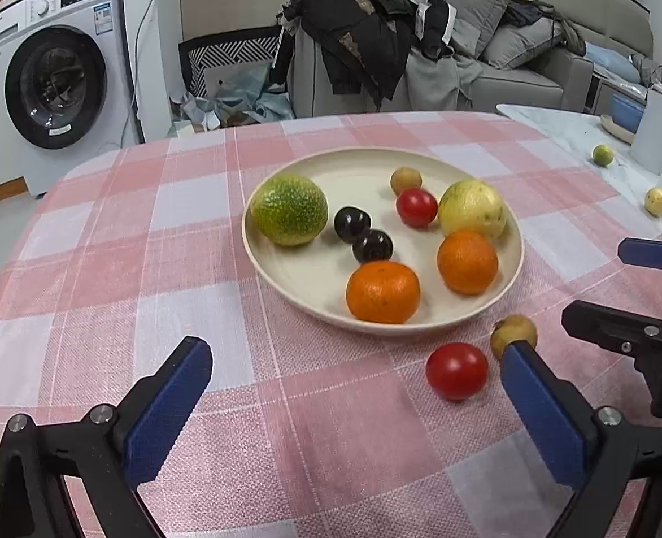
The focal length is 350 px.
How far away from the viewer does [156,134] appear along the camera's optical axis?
1107mm

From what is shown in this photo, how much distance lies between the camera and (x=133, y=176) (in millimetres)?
319

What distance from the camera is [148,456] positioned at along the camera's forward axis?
0.224 ft

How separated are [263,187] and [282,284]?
0.212 ft

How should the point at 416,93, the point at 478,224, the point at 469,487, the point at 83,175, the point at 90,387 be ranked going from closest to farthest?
the point at 469,487 → the point at 90,387 → the point at 478,224 → the point at 83,175 → the point at 416,93

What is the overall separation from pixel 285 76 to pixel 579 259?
4.427ft

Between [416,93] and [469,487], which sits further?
[416,93]

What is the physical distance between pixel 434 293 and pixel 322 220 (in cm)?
8.6

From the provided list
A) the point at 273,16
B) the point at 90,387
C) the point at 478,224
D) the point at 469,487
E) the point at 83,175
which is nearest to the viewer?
the point at 469,487

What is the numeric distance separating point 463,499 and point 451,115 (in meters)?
0.468

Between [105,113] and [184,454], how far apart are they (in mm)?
1260

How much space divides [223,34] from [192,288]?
5.242ft

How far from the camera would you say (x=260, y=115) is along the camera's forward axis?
4.429ft

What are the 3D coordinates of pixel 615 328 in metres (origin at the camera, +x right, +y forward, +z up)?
(0.117, 0.108, -0.028)

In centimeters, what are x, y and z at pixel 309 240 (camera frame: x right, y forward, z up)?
(-1.4, 23.0, 1.9)

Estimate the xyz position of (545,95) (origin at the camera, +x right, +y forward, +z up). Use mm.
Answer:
(906, 1134, 725)

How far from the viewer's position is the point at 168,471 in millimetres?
133

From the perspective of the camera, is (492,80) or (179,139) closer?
(179,139)

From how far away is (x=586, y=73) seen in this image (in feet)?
3.596

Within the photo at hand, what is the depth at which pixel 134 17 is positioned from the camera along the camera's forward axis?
2.584 feet

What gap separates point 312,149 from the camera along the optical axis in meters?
0.352

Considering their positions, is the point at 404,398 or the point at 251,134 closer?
the point at 404,398

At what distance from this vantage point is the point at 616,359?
0.541ft
